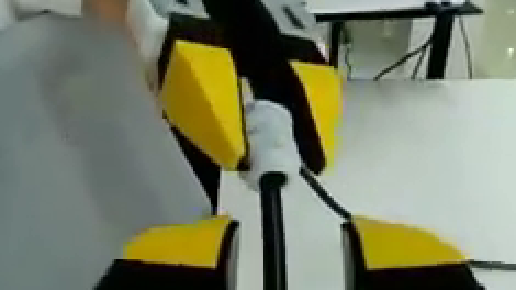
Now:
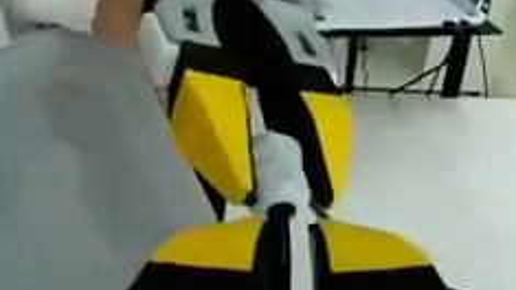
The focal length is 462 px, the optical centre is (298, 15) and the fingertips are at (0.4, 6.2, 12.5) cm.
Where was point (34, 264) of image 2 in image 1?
[31, 245]
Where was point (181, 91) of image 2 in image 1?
[171, 61]
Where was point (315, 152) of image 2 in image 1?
[305, 119]
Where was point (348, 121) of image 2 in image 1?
[336, 89]
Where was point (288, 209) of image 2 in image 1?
[279, 179]
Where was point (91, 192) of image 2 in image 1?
[84, 172]
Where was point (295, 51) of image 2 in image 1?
[282, 24]
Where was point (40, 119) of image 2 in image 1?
[35, 100]
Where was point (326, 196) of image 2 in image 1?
[317, 163]
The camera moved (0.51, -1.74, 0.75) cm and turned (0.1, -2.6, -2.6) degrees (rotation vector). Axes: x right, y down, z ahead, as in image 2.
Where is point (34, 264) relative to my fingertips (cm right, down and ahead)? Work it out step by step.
Same point in image 1: (31, 245)
Lens distortion: too large to triangulate
Estimated depth ~ 21.1 cm
Right of the camera ~ -15.6 cm
Down from the camera ~ 14.7 cm
From the fingertips = (right, down, depth) - fingertips = (-15.6, 14.7, 21.1) - (0.4, 6.2, 12.5) = (-16.0, 8.5, 8.6) cm
Between the fingers? no
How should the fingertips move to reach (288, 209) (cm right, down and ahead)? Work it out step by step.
Same point in image 1: (279, 179)
Lens distortion: too large to triangulate
Estimated depth ~ 13.7 cm
Right of the camera ~ -0.3 cm
Down from the camera ~ 6.1 cm
From the fingertips = (right, down, depth) - fingertips = (-0.3, 6.1, 13.7) - (0.4, 6.2, 12.5) = (-0.7, -0.1, 1.2) cm
Between the fingers? maybe
